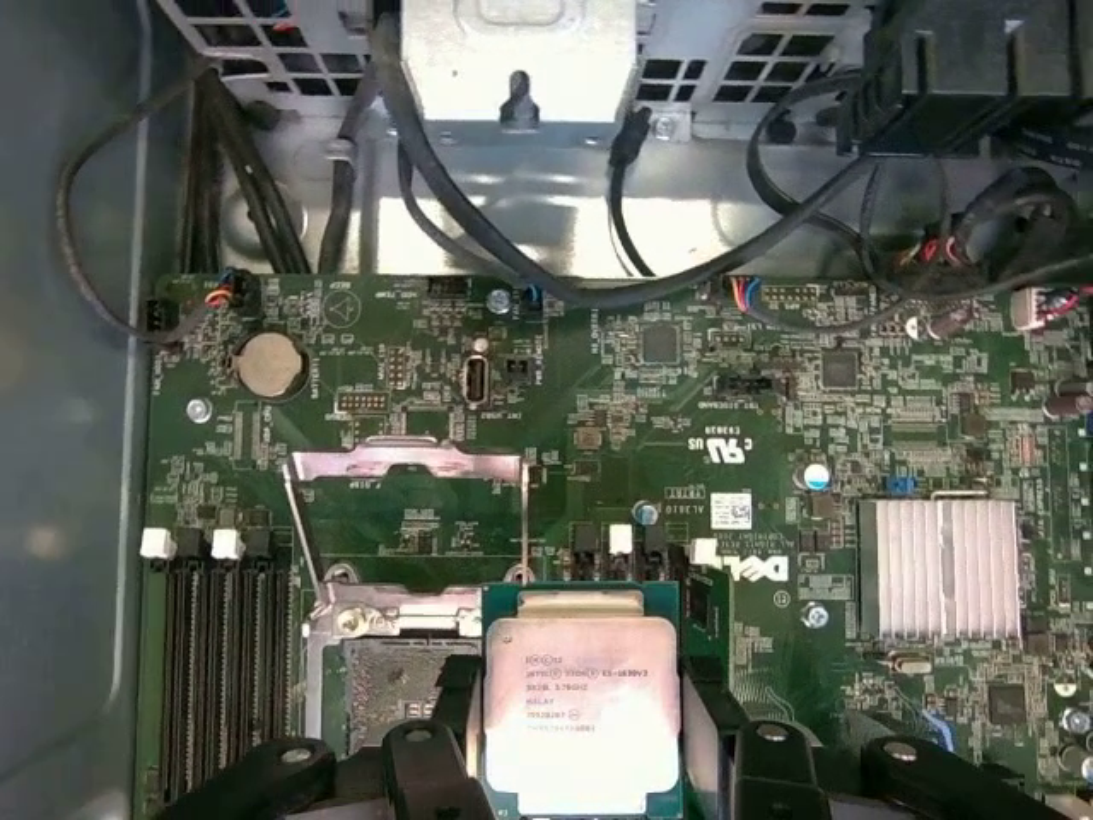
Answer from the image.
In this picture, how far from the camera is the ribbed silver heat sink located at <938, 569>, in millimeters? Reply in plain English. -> The ribbed silver heat sink located at <938, 569> is at a depth of 204 mm.
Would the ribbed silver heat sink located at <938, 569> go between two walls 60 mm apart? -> Yes.
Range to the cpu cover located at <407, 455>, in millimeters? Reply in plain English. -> The z-distance from the camera to the cpu cover located at <407, 455> is 214 mm.
